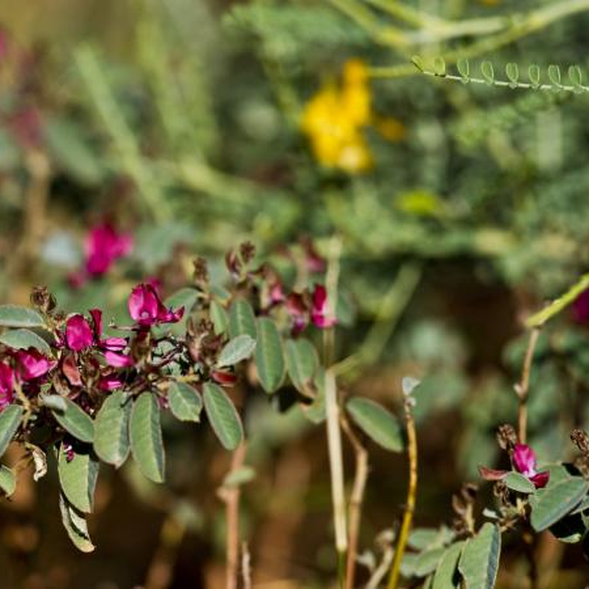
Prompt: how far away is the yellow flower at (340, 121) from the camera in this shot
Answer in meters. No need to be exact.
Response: 0.37 m.

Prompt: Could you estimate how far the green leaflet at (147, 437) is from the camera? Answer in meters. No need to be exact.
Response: 0.25 m.

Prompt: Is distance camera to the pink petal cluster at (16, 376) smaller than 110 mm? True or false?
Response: False.

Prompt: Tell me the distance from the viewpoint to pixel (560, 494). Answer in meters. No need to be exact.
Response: 0.25 m.

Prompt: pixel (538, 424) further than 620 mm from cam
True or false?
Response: False.

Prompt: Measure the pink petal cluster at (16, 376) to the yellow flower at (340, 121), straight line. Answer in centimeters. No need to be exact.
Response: 14 cm.

